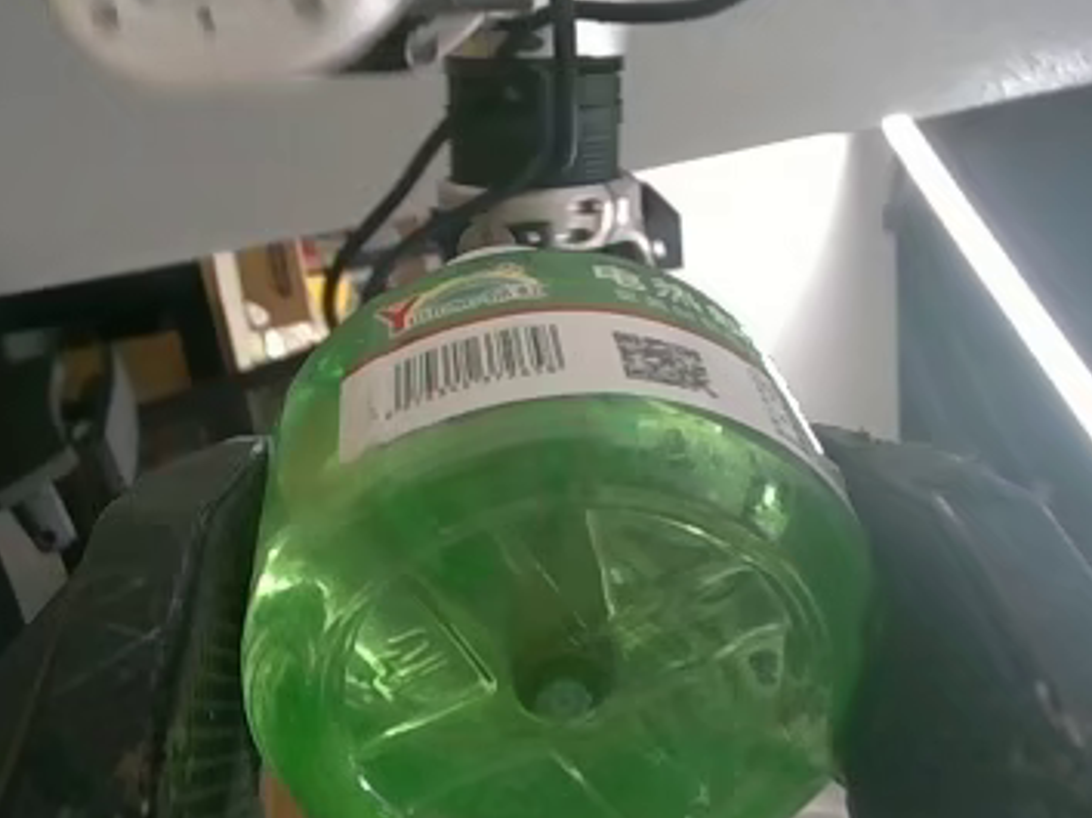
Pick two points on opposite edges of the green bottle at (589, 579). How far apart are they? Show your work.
True span ≈ 3.8 cm
Endpoints: (260, 531), (861, 620)
Span in the image = sqrt((861 - 260)^2 + (620 - 531)^2) = 608 px
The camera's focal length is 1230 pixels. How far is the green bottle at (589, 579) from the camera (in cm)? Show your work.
Distance from the camera = focal length * true span / span in the image = 1230 * 3.8 / 608 = 7.7 cm
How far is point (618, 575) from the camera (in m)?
0.074
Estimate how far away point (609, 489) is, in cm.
7.1
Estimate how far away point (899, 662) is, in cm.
7.4
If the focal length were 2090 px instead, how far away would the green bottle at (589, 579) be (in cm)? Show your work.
Distance from the camera = focal length * true span / span in the image = 2090 * 3.8 / 608 = 13.1 cm
